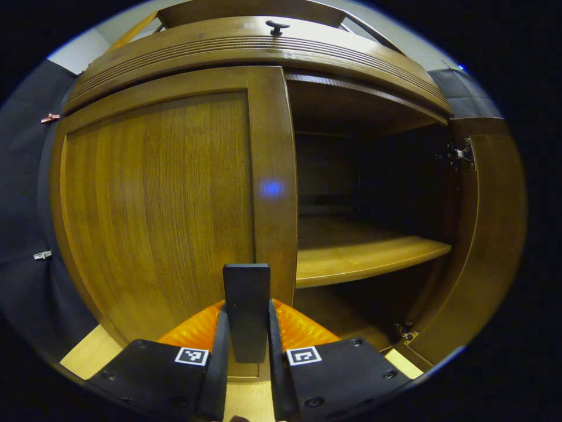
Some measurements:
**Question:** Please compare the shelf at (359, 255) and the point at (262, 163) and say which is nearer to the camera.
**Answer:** point at (262, 163)

